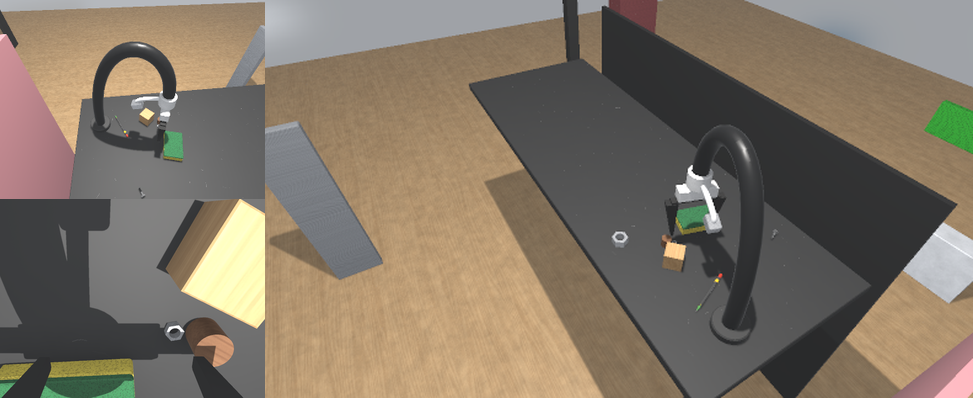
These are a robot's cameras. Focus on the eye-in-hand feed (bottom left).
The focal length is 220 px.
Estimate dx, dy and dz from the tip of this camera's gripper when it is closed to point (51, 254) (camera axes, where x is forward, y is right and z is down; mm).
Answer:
(5, -50, -74)

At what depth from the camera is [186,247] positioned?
140 millimetres

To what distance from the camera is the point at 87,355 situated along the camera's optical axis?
0.190 meters

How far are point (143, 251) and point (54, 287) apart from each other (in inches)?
2.80

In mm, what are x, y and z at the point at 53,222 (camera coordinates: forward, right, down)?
(149, -53, -51)

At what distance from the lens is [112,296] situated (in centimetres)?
17.0

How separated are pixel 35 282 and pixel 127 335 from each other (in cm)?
8.3

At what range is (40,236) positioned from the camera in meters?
0.152

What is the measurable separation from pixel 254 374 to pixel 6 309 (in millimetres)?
215

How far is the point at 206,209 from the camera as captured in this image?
138 mm

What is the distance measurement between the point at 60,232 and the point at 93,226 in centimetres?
2.3

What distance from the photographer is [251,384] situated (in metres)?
0.206

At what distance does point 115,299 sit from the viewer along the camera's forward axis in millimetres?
172

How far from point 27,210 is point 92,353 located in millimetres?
120

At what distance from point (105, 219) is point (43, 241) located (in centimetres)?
4.6

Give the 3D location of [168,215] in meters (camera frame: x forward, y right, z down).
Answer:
(0.151, 0.024, -0.055)

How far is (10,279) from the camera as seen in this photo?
0.163 meters

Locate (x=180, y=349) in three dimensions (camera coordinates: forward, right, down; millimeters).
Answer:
(190, 40, 42)

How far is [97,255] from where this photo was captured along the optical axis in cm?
15.8
